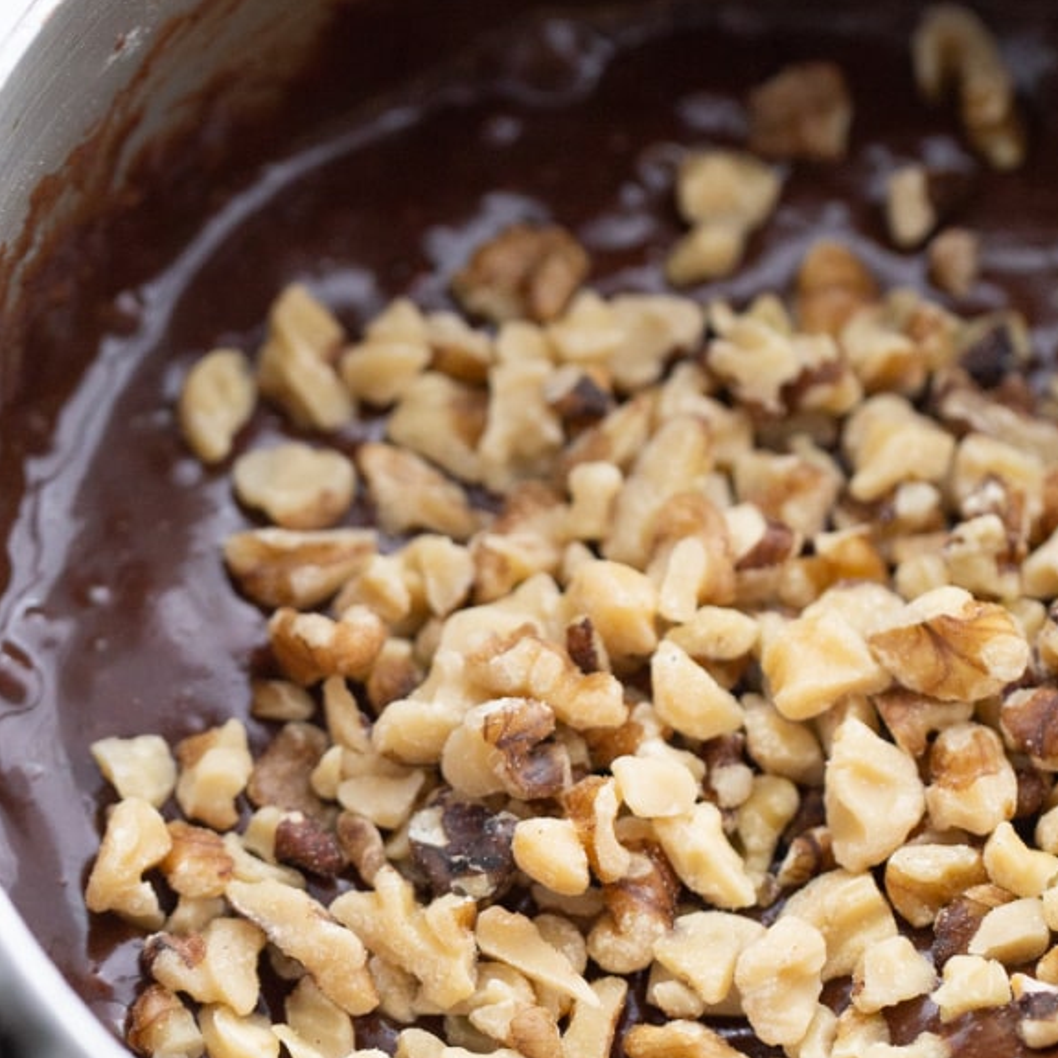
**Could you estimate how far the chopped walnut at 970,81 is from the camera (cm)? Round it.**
~41 cm

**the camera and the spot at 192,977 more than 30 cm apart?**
Yes

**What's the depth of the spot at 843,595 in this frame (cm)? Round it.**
~38 cm

